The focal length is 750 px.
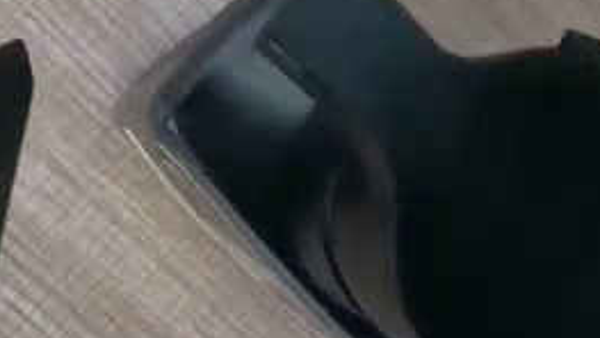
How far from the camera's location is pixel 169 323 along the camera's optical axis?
0.182 meters

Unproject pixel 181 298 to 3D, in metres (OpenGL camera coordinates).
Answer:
(-0.029, -0.031, -0.183)

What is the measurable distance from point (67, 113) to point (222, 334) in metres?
0.066

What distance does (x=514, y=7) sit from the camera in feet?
0.686

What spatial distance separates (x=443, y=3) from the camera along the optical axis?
20.2cm

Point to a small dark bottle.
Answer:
[541,240]

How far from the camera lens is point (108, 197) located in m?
0.176

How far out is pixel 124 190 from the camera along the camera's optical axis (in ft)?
0.582

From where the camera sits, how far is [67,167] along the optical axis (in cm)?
17.3

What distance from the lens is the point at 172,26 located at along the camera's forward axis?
18.0 cm

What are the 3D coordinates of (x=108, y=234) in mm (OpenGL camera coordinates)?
(-46, -15, -177)

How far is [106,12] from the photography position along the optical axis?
175mm
